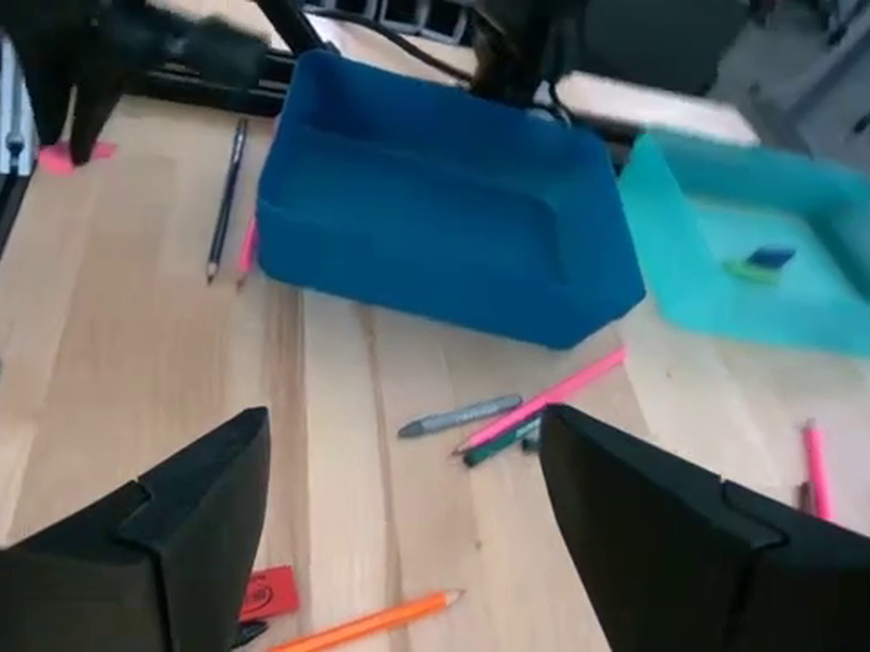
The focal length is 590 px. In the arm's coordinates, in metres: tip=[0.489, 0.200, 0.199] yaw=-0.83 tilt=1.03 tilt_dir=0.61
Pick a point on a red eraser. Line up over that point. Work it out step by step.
Red eraser: pixel (267, 593)
Spot straight below the gripper: (279, 636)
Error right in the picture ≈ -0.008 m
Error up in the picture ≈ 0.017 m
Picture right, in the arm's axes = (cos(yaw), sin(yaw)) = (cos(-0.83), sin(-0.83)) = (0.675, -0.738)
Picture up, in the arm's axes = (-sin(yaw), cos(yaw)) = (0.738, 0.675)
Move = error right × picture right + error up × picture up = -0.008 × (0.675, -0.738) + 0.017 × (0.738, 0.675) = (0.007, 0.017) m
New position = tip + move = (0.489, 0.200) + (0.007, 0.017) = (0.496, 0.217) m
Length of the move = √(0.007² + 0.017²) = 0.018 m
Lined up before moving (within 0.02 m)? 0.018 < 0.02, so yes
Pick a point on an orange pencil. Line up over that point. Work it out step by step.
Orange pencil: pixel (363, 623)
Spot straight below the gripper: (279, 636)
Error right in the picture ≈ 0.039 m
Error up in the picture ≈ 0.006 m
Picture right, in the arm's axes = (cos(yaw), sin(yaw)) = (cos(-0.83), sin(-0.83)) = (0.675, -0.738)
Picture up, in the arm's axes = (-sin(yaw), cos(yaw)) = (0.738, 0.675)
Move = error right × picture right + error up × picture up = 0.039 × (0.675, -0.738) + 0.006 × (0.738, 0.675) = (0.031, -0.025) m
New position = tip + move = (0.489, 0.200) + (0.031, -0.025) = (0.520, 0.175) m
Length of the move = √(0.031² + (-0.025)²) = 0.040 m
Lined up before moving (within 0.02 m)? 0.040 ≥ 0.02, so no
